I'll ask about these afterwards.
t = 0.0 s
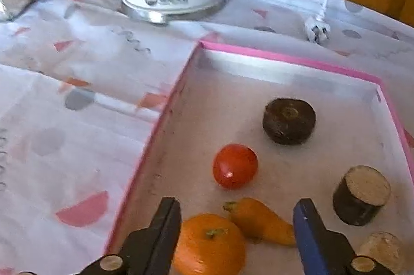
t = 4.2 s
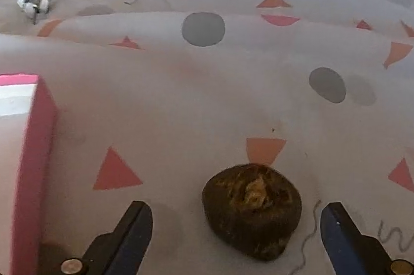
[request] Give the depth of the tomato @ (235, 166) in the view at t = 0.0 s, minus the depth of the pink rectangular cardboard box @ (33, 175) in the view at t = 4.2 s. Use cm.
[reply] 6.6 cm
